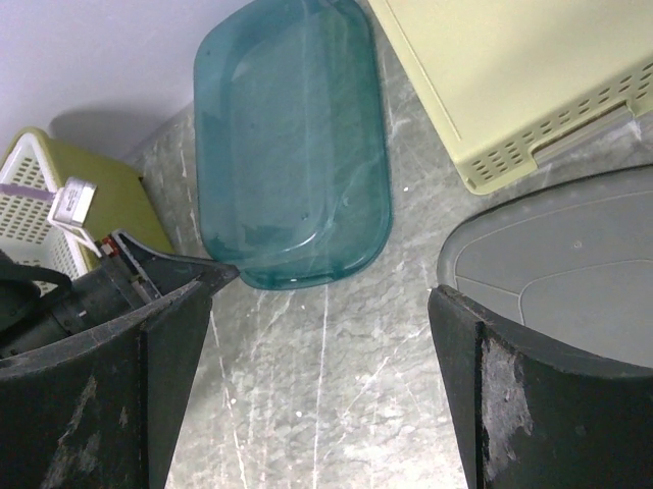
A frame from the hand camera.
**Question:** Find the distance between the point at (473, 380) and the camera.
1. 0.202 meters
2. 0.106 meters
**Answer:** 2

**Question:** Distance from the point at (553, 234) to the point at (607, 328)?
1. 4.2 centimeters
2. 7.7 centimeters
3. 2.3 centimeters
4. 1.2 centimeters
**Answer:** 2

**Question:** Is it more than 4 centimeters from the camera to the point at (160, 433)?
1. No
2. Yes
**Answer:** 2

